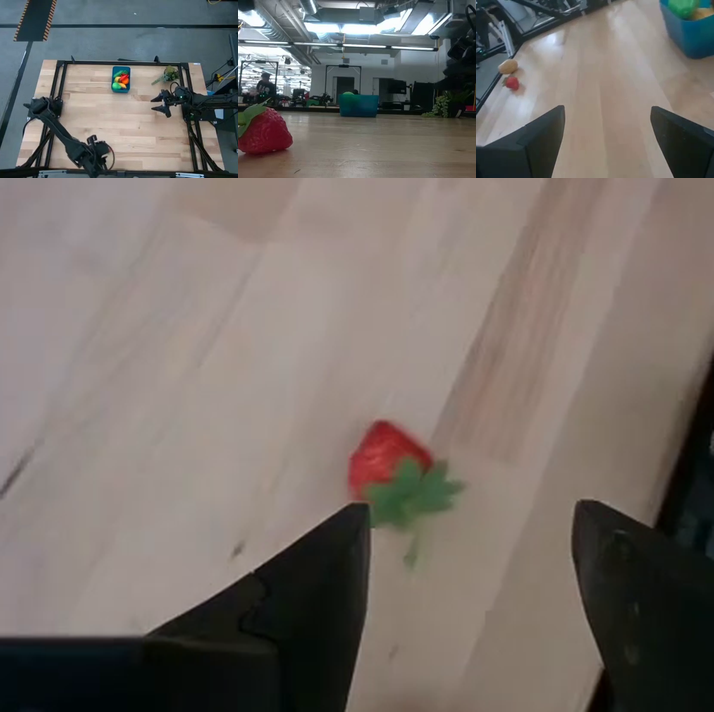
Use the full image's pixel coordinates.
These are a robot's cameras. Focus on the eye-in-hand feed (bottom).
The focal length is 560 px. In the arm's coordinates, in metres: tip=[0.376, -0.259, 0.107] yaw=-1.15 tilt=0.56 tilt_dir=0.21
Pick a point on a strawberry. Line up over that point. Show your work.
Strawberry: pixel (387, 465)
Spot straight below the gripper: (404, 536)
Gap right in the image ≈ -0.009 m
Gap up in the image ≈ 0.022 m
Image right, in the arm's axes = (cos(yaw), sin(yaw)) = (cos(-1.15), sin(-1.15)) = (0.408, -0.913)
Image up, in the arm's axes = (-sin(yaw), cos(yaw)) = (0.913, 0.408)
Move = gap right × image right + gap up × image up = -0.009 × (0.408, -0.913) + 0.022 × (0.913, 0.408) = (0.016, 0.017) m
Target = tip + move = (0.376, -0.259) + (0.016, 0.017) = (0.392, -0.242) m
Distance to move = √(0.016² + 0.017²) = 0.023 m
Lined up already (within 0.02 m)? 0.023 ≥ 0.02, so no
